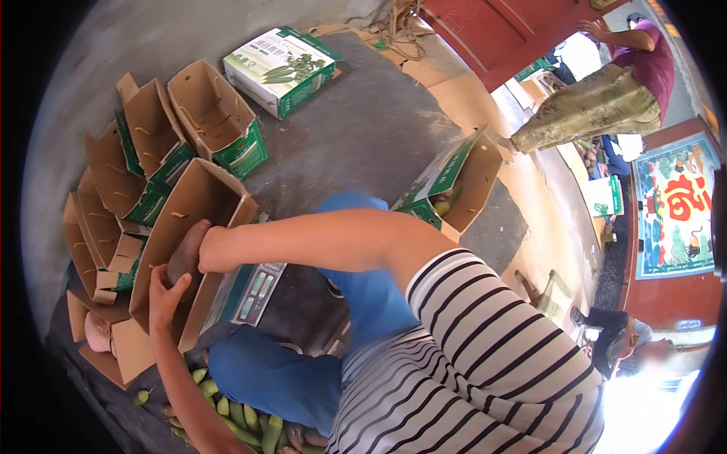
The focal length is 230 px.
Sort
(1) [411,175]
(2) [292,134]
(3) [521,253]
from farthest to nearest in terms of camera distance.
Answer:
(3) [521,253] > (1) [411,175] > (2) [292,134]

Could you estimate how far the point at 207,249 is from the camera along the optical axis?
0.279 m

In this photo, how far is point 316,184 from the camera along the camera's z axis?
759 mm

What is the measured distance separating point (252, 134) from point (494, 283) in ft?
2.022

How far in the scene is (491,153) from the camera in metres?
0.717

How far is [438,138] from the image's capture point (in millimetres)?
936

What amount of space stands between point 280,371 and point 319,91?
2.981 ft

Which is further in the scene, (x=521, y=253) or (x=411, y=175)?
(x=521, y=253)

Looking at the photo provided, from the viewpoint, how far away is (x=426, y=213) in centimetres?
61.7

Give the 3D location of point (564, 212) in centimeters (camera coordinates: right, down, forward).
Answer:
(134.2, -6.7, 127.0)

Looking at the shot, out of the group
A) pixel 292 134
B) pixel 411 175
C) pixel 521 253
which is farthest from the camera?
pixel 521 253

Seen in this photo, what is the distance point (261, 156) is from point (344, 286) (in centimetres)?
54.4

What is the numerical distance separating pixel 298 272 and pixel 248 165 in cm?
37.3

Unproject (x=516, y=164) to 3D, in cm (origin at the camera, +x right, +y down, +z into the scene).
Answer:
(79.0, -32.3, 111.7)

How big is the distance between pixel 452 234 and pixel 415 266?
0.381 metres

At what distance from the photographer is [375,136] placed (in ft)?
2.734

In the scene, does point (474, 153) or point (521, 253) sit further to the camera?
point (521, 253)

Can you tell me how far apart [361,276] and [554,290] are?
94.0 cm

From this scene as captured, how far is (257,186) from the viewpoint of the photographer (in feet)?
2.296

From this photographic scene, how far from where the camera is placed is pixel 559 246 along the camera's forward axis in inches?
46.65

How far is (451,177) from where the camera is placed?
53.0 centimetres

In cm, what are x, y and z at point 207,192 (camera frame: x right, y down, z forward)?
(-37.9, -6.5, 42.0)

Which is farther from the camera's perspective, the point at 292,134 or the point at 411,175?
the point at 411,175
